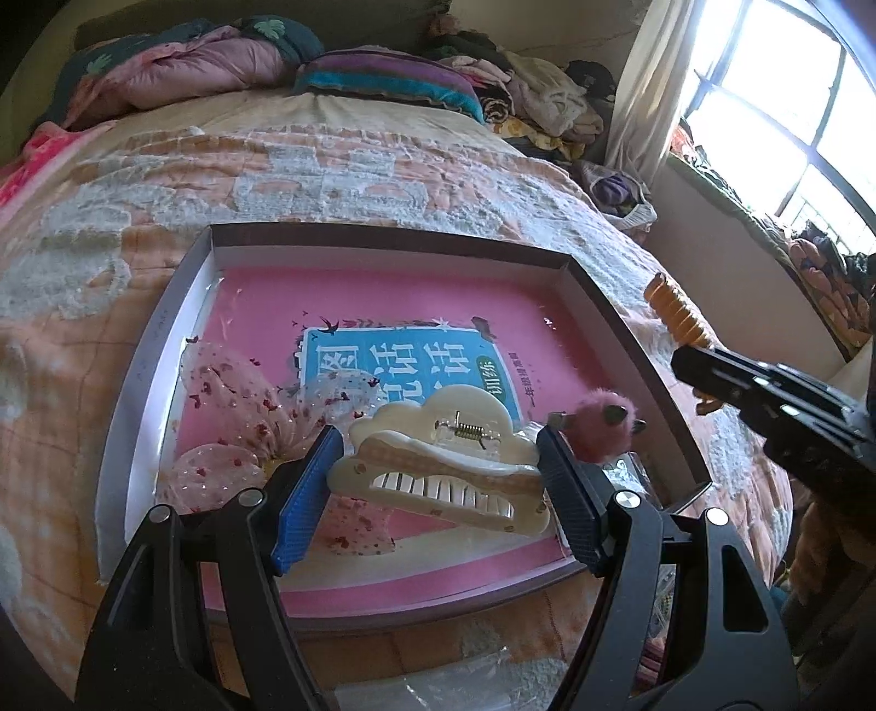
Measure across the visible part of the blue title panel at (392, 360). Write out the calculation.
Actual span ~ 12.8 cm
Edges: (300, 347), (509, 377)
Apparent span = sqrt((509 - 300)**2 + (377 - 347)**2) = 211 px
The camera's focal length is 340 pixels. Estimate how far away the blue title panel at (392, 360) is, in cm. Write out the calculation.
Depth = focal length * actual span / apparent span = 340 * 12.8 / 211 = 20.6 cm
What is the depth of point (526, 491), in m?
0.101
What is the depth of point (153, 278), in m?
0.180
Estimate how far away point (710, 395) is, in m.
0.117
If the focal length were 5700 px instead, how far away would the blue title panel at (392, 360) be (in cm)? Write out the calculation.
Depth = focal length * actual span / apparent span = 5700 * 12.8 / 211 = 345.8 cm
